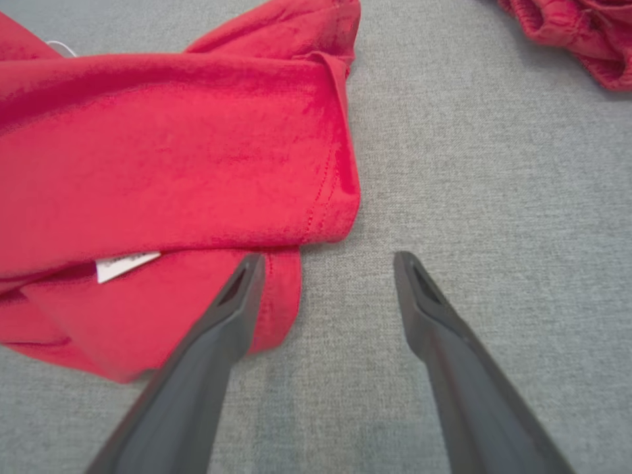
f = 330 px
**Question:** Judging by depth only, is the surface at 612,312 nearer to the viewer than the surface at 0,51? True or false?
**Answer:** True.

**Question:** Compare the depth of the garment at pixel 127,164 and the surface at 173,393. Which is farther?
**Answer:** The garment at pixel 127,164.

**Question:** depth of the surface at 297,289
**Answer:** 13 cm.

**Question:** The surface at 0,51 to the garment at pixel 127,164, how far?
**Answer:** 11 cm.

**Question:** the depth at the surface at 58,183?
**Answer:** 13 cm.

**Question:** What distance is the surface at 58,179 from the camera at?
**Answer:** 13 cm.

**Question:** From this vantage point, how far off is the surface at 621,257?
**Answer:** 13 cm.

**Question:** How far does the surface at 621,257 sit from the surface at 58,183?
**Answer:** 23 cm.

